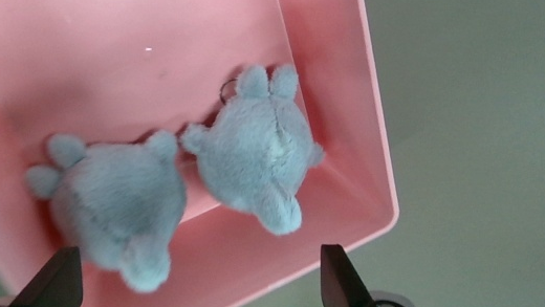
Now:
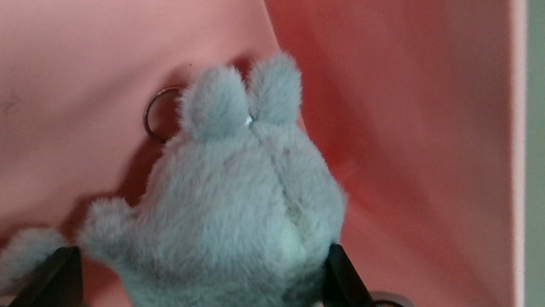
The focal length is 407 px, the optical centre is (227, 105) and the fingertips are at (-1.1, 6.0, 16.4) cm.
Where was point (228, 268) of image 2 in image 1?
[245, 149]
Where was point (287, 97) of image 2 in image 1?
[289, 86]
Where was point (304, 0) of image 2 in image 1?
[305, 41]
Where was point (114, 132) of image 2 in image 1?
[204, 94]
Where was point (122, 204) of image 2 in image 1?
[203, 126]
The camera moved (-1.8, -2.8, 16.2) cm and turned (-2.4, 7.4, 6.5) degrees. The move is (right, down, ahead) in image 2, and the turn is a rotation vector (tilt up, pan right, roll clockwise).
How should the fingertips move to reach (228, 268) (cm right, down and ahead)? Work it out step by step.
Same point in image 1: (245, 149)
Lens distortion: small
With the camera's turn undone = (245, 149) rotated by (2.4, -7.4, -6.5) degrees = (196, 133)
Shift in y = 133 - 268 = -135 px
Pixels from centre = 133 - 105 = 28 px
Depth = (focal length * move down - pixels from centre * move ahead) / shift = (407 * (-2.8) - 28 * 16.2) / (-135) = (-1139.6 - 453.6) / (-135) = -1593.2 / (-135) = 11.8 cm
Right of the camera = (x - centre x) * depth / focal length = (228 - 227) * 11.8 / 407 = 0.0 cm
Down from the camera = (y - centre y) * depth / focal length = (268 - 105) * 11.8 / 407 = 4.7 cm
From the fingertips = (right, down, depth) - fingertips = (0.0, 4.7, 11.8) - (-1.1, 6.0, 16.4) = (1.1, -1.3, -4.6) cm
Between the fingers? maybe
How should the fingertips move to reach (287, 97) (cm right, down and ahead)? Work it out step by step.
Same point in image 1: (289, 86)
Lens distortion: small
With the camera's turn undone = (289, 86) rotated by (2.4, -7.4, -6.5) degrees = (233, 65)
Shift in x = 233 - 287 = -54 px
Pixels from centre = 233 - 227 = 6 px
Depth = (focal length * move right - pixels from centre * move ahead) / shift = (407 * (-1.8) - 6 * 16.2) / (-54) = (-732.6 - 97.2) / (-54) = -829.8 / (-54) = 15.4 cm
Right of the camera = (x - centre x) * depth / focal length = (287 - 227) * 15.4 / 407 = 2.3 cm
Down from the camera = (y - centre y) * depth / focal length = (97 - 105) * 15.4 / 407 = -0.3 cm
From the fingertips = (right, down, depth) - fingertips = (2.3, -0.3, 15.4) - (-1.1, 6.0, 16.4) = (3.4, -6.3, -1.0) cm
Between the fingers? no
